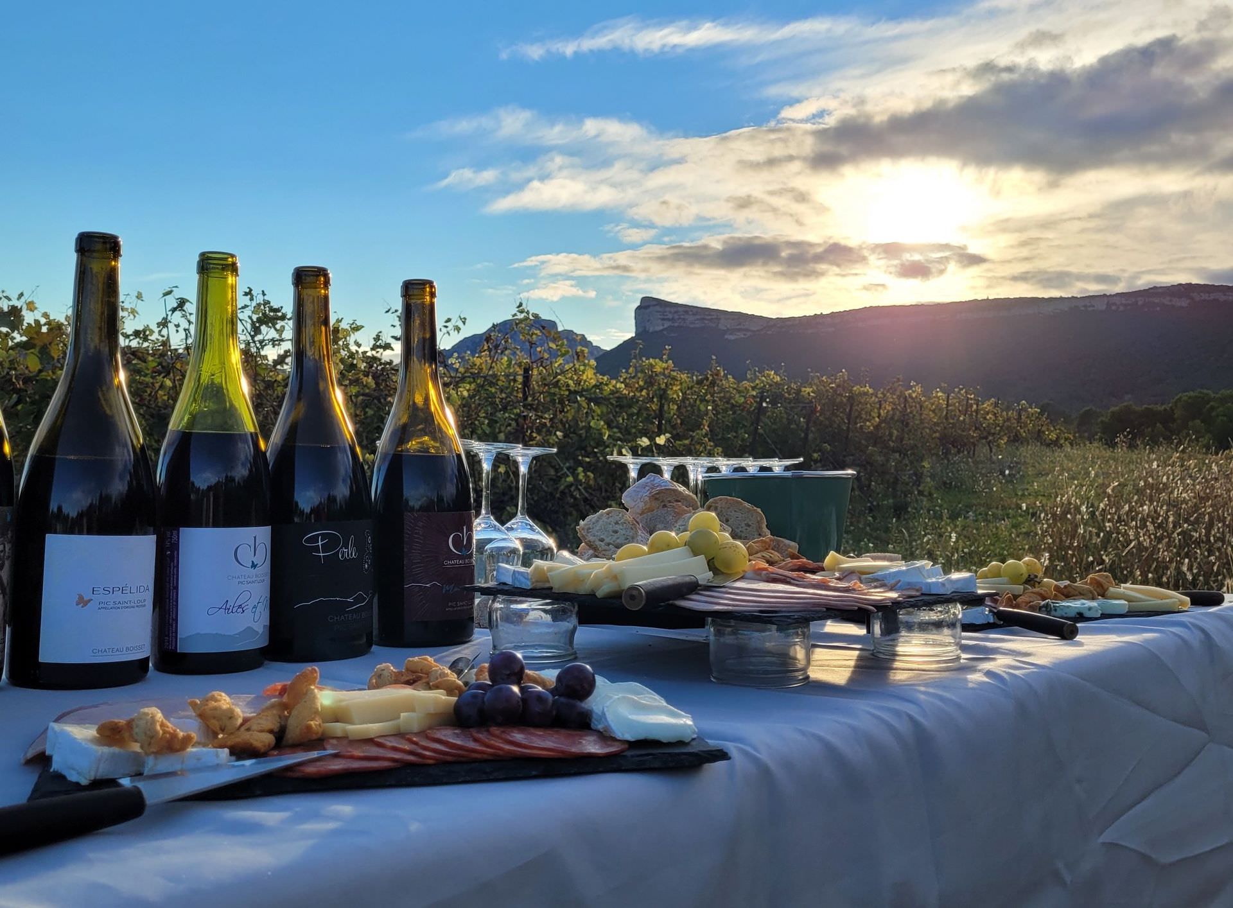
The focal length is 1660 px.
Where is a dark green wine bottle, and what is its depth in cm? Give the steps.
Pixel: (317, 500)
Edge pixels: (306, 266), (324, 659)
Size in the image = √((324 - 306)² + (659 - 266)²) = 393 px
Physical size ≈ 29.9 cm
Distance = focal length × physical size / size in the image = 1660 × 29.9 / 393 = 126.3 cm
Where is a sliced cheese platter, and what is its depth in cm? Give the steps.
Pixel: (380, 731)
Edge pixels: (30, 750), (691, 720)
Size in the image = √((691 - 30)² + (750 - 720)²) = 662 px
Physical size ≈ 37.2 cm
Distance = focal length × physical size / size in the image = 1660 × 37.2 / 662 = 93.3 cm
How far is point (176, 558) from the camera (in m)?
1.155
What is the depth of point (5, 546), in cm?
111.8
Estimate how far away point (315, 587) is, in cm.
123.0
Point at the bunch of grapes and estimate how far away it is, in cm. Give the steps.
Pixel: (525, 696)
Edge pixels: (458, 698), (594, 691)
Size in the image = √((594 - 458)² + (698 - 691)²) = 136 px
Physical size ≈ 8.0 cm
Distance = focal length × physical size / size in the image = 1660 × 8.0 / 136 = 97.6 cm
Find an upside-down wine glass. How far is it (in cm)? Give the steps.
Pixel: (490, 528)
Edge pixels: (487, 442), (487, 625)
Size in the image = 625 - 442 = 183 px
Physical size ≈ 16.6 cm
Distance = focal length × physical size / size in the image = 1660 × 16.6 / 183 = 150.6 cm
